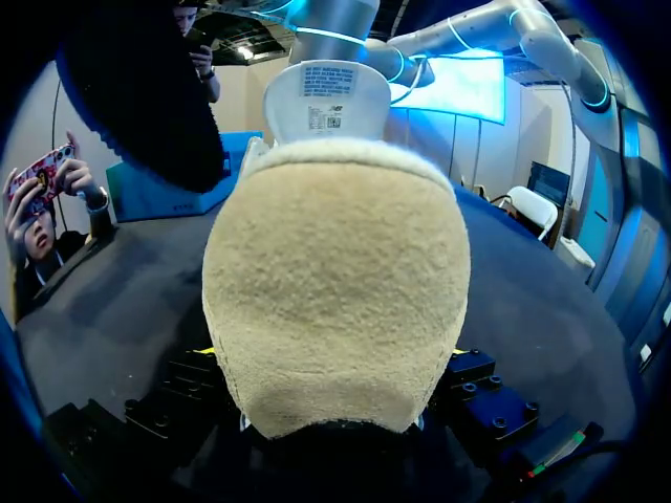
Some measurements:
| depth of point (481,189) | 142.5 cm |
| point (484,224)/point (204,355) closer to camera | point (204,355) |
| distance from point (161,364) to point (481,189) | 195.1 cm |
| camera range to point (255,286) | 4.7 cm |
